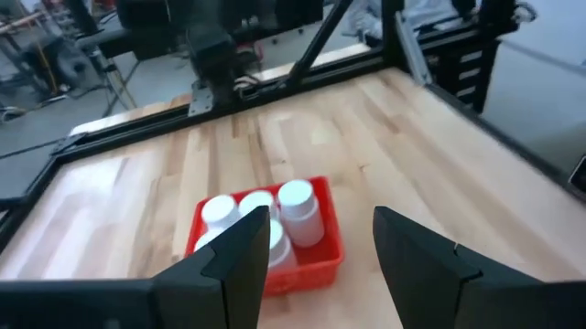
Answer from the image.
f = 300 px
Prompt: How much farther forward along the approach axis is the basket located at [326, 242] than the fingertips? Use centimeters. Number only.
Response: 20.4

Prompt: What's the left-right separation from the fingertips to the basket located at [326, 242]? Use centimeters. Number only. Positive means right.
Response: 2.5

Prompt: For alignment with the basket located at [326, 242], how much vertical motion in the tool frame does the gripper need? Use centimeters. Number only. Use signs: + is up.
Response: -14.8

